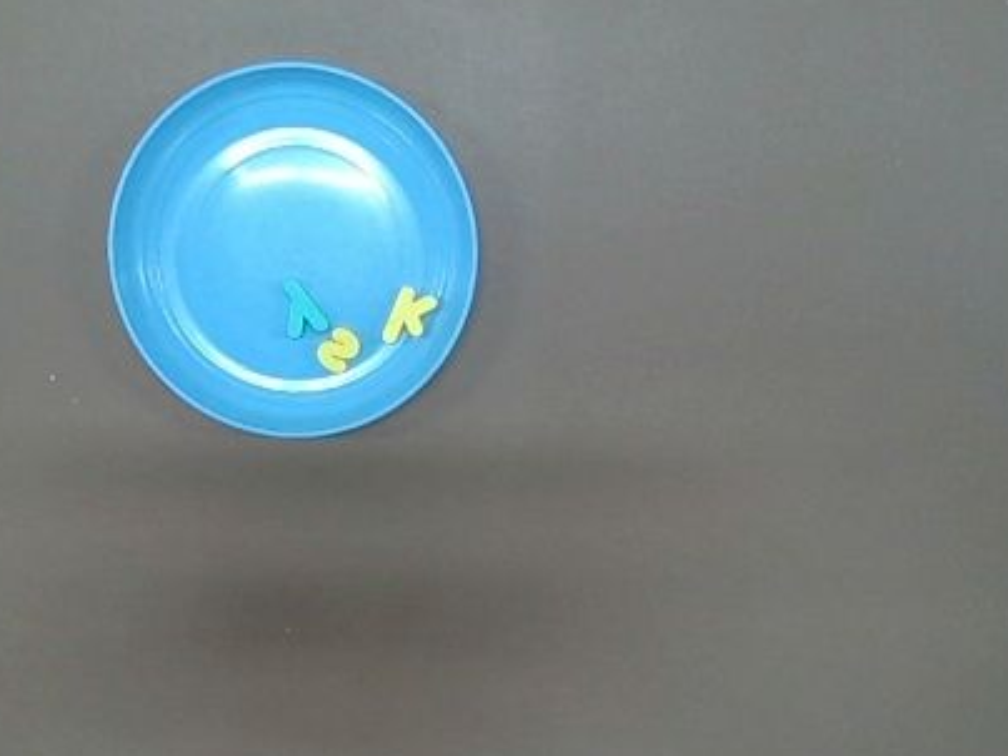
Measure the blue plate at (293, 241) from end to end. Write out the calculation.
True size ~ 19.8 cm
Edges: (293, 63), (293, 436)
Size in pixels = 436 - 63 = 373 px
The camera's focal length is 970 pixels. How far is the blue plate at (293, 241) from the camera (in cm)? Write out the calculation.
Depth = focal length * true size / size in pixels = 970 * 19.8 / 373 = 51.5 cm
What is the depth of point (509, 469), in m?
0.564
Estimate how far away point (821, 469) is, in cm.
56.2
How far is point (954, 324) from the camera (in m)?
0.544
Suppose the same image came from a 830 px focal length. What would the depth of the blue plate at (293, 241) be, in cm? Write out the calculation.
Depth = focal length * true size / size in pixels = 830 * 19.8 / 373 = 44.1 cm
